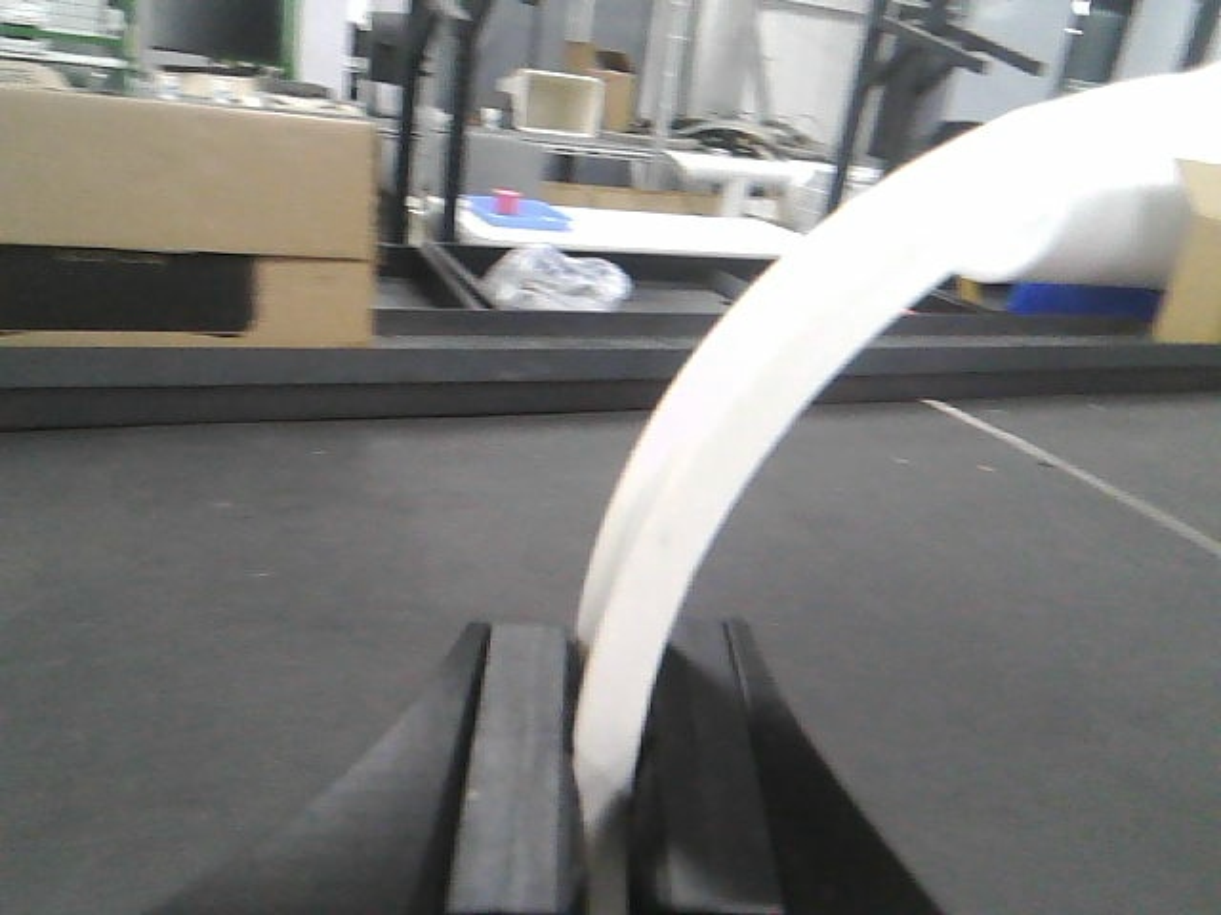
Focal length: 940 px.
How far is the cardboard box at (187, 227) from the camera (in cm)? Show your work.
True span ≈ 23.0 cm
Endpoints: (187, 343), (189, 103)
Span in pixels = sqrt((189 - 187)^2 + (343 - 103)^2) = 240 px
Depth = focal length * true span / span in pixels = 940 * 23.0 / 240 = 90.1 cm
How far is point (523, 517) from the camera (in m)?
0.82
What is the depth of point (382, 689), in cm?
59.1
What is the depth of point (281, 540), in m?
0.74
